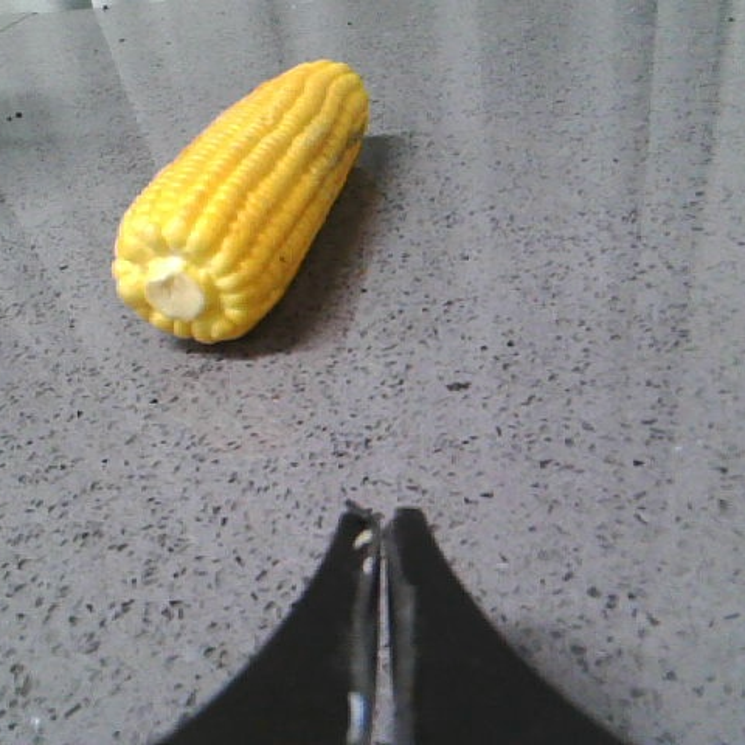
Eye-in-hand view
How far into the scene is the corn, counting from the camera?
8.0 inches.
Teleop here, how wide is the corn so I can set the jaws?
1.9 inches.
